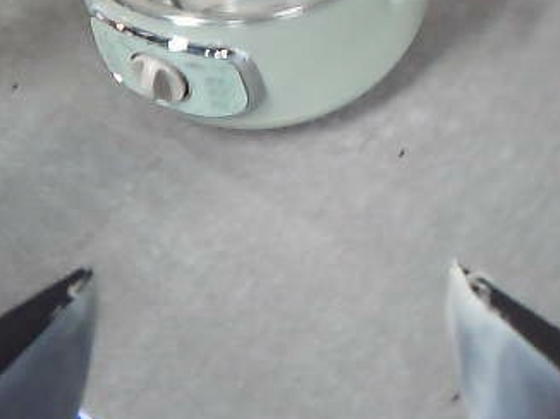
How much reach is still needed along the approach axis to get level with the dial at (164,79) in inches? Roughly is fine.
Answer: 13
Can you confirm the dial at (164,79) lies to the right of the end effector? Return a boolean.
Answer: False
